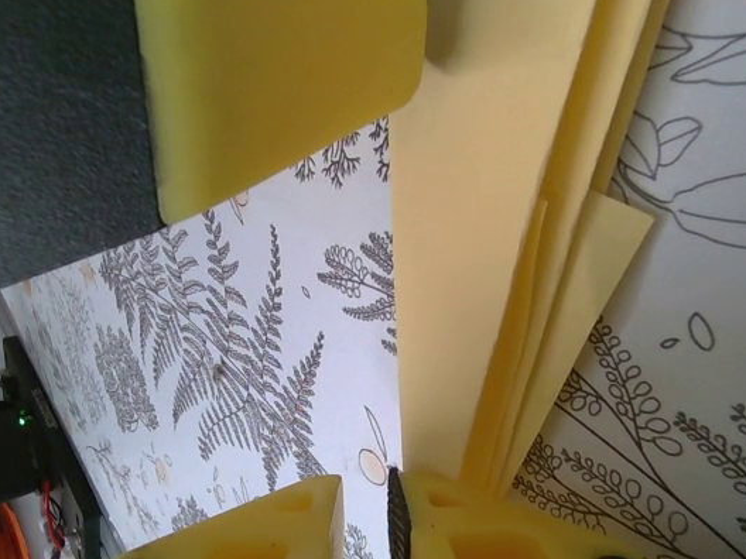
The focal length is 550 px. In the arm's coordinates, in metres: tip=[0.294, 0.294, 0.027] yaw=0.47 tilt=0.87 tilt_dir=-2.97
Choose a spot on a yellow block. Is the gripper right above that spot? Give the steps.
Yellow block: at (276, 64)
Spot straight below the gripper: (417, 472)
Offset right in the image ≈ 0.014 m, ignoring height (the point only appears left of the landing spot because of the viewpoint)
Offset up in the image ≈ 0.065 m
Image right, in the arm's axes = (cos(yaw), sin(yaw)) = (cos(0.47), sin(0.47)) = (0.892, 0.453)
Image up, in the arm's axes = (-sin(yaw), cos(yaw)) = (-0.453, 0.892)
Move = offset right × image right + offset up × image up = 0.014 × (0.892, 0.453) + 0.065 × (-0.453, 0.892) = (-0.017, 0.064) m
Target = tip + move = (0.294, 0.294) + (-0.017, 0.064) = (0.277, 0.358) m
Distance to move = √((-0.017)² + 0.064²) = 0.066 m
Lined up (within 0.02 m)? 0.066 ≥ 0.02, so no
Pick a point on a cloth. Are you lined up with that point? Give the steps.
Cloth: at (726, 374)
Spot straight below the gripper: (417, 472)
Offset right in the image ≈ 0.045 m
Offset up in the image ≈ 0.030 m
Image right, in the arm's axes = (cos(yaw), sin(yaw)) = (cos(0.47), sin(0.47)) = (0.892, 0.453)
Image up, in the arm's axes = (-sin(yaw), cos(yaw)) = (-0.453, 0.892)
Move = offset right × image right + offset up × image up = 0.045 × (0.892, 0.453) + 0.030 × (-0.453, 0.892) = (0.027, 0.047) m
Target = tip + move = (0.294, 0.294) + (0.027, 0.047) = (0.321, 0.341) m
Distance to move = √(0.027² + 0.047²) = 0.054 m
Lined up (within 0.02 m)? 0.054 ≥ 0.02, so no
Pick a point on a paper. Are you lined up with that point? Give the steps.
Paper: at (500, 232)
Spot straight below the gripper: (417, 472)
Offset right in the image ≈ 0.016 m
Offset up in the image ≈ 0.046 m
Image right, in the arm's axes = (cos(yaw), sin(yaw)) = (cos(0.47), sin(0.47)) = (0.892, 0.453)
Image up, in the arm's axes = (-sin(yaw), cos(yaw)) = (-0.453, 0.892)
Move = offset right × image right + offset up × image up = 0.016 × (0.892, 0.453) + 0.046 × (-0.453, 0.892) = (-0.007, 0.048) m
Target = tip + move = (0.294, 0.294) + (-0.007, 0.048) = (0.287, 0.342) m
Distance to move = √((-0.007)² + 0.048²) = 0.049 m
Lined up (within 0.02 m)? 0.049 ≥ 0.02, so no
